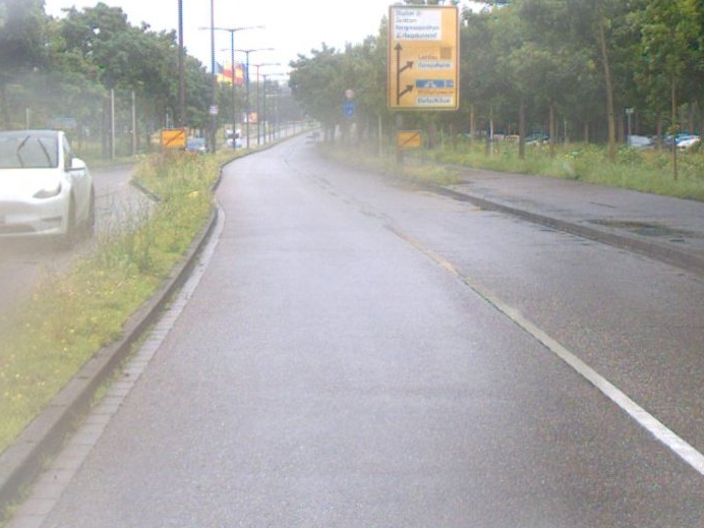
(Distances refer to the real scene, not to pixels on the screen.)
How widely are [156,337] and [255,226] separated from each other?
14923mm

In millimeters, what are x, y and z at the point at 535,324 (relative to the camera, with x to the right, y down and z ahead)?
(1529, 472, 13780)

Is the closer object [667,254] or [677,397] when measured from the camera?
[677,397]

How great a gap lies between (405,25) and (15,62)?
69.5ft

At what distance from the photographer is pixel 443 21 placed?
69258mm

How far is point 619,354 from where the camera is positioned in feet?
39.1

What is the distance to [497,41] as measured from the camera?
196ft

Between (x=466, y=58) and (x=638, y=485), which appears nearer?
(x=638, y=485)

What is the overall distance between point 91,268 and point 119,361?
439cm

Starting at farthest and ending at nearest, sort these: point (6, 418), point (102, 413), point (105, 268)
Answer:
point (105, 268) > point (102, 413) > point (6, 418)

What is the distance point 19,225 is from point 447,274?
6.65 m

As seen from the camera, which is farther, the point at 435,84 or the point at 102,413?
the point at 435,84

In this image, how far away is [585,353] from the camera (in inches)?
465

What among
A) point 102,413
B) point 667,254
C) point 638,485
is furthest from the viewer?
point 667,254

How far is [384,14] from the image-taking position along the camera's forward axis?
69.1 metres

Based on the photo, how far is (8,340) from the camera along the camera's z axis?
34.9 feet

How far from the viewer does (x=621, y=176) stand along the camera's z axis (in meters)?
45.2

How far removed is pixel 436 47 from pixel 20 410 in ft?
204

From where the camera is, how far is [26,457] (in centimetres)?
730

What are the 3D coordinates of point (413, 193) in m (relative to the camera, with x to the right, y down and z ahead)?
(2.42, -2.65, 64.71)

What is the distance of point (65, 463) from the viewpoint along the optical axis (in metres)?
7.67

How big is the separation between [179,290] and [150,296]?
4.59 feet

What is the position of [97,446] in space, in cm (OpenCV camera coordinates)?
(-127, 86, 826)
